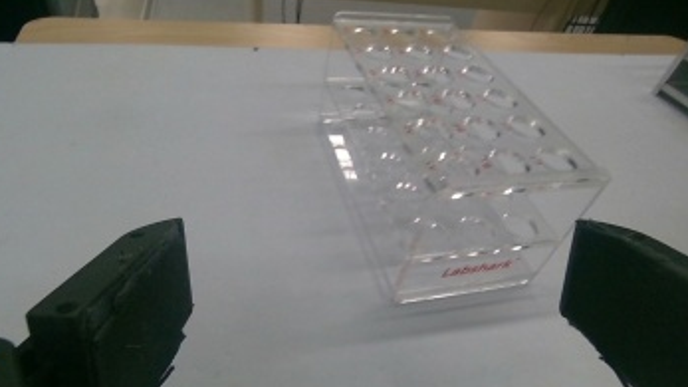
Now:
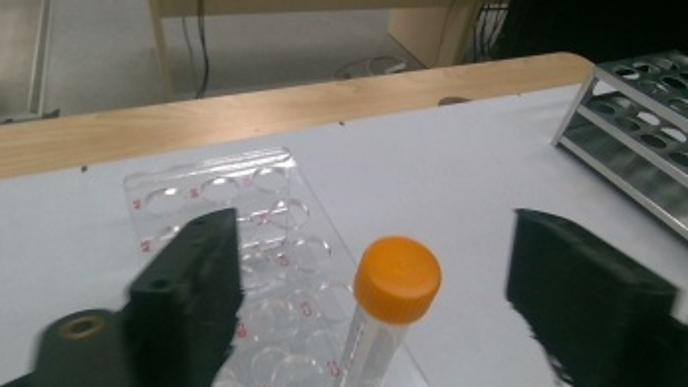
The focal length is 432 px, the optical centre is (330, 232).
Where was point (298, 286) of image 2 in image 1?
[470, 90]
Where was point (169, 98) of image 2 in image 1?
hidden
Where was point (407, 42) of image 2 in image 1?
hidden
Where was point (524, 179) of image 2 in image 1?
[625, 112]
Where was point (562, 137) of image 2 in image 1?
[664, 85]
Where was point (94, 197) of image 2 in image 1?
[265, 67]
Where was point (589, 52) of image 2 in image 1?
hidden
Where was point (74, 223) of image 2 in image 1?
[253, 80]
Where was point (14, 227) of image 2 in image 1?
[209, 75]
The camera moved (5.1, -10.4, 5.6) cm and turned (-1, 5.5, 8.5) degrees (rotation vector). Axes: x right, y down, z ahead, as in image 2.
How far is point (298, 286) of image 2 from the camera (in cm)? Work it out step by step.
Match in image 1: (470, 90)
Lens distortion: small
Corrected for the turn = (470, 90) rotated by (1, -5.5, -8.5) degrees = (404, 69)
Parallax in y = 69 - 286 = -217 px
Pixels from centre = 69 - 232 = -163 px
Depth = (focal length × move down - pixels from centre × move ahead) / parallax = (432 × (-10.4) - (-163) × 5.6) / (-217) = (-4492.8 - (-912.8)) / (-217) = -3580 / (-217) = 16.5 cm
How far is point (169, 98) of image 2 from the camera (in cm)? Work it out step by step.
Match in image 1: hidden, so can't triangulate
Estimated depth ≈ 150.3 cm
